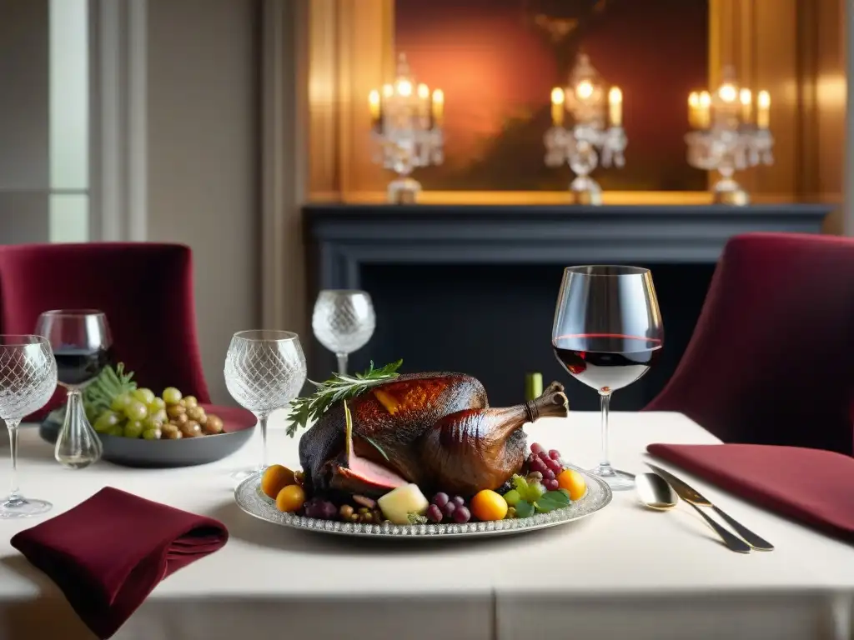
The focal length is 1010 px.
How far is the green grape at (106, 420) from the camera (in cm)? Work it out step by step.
Edge pixels: (113, 411), (99, 432)
Real size parallel to the image plane ≈ 3.0 cm
Size in pixels = sqrt((113 - 99)^2 + (432 - 411)^2) = 25 px
Depth = focal length * real size / size in pixels = 1010 * 3.0 / 25 = 121.2 cm
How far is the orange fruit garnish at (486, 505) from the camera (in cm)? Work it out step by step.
Edge pixels: (470, 505), (507, 505)
Real size parallel to the image plane ≈ 3.3 cm
Size in pixels = 507 - 470 = 37 px
Depth = focal length * real size / size in pixels = 1010 * 3.3 / 37 = 90.1 cm
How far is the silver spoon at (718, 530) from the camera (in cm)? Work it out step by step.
Edge pixels: (644, 472), (741, 553)
Real size parallel to the image plane ≈ 12.7 cm
Size in pixels = sqrt((741 - 644)^2 + (553 - 472)^2) = 126 px
Depth = focal length * real size / size in pixels = 1010 * 12.7 / 126 = 101.8 cm
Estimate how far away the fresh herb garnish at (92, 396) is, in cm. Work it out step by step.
Edge pixels: (56, 418), (124, 365)
Real size parallel to the image plane ≈ 10.9 cm
Size in pixels = sqrt((124 - 56)^2 + (418 - 365)^2) = 86 px
Depth = focal length * real size / size in pixels = 1010 * 10.9 / 86 = 128.0 cm
